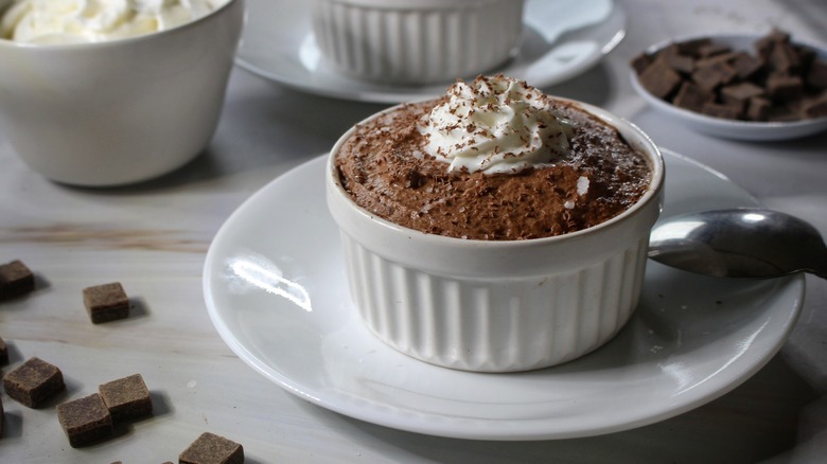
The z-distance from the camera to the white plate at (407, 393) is 14.0 in.
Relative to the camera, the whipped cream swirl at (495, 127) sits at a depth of 15.0 in.
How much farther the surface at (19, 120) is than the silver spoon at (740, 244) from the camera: 2.8 in.
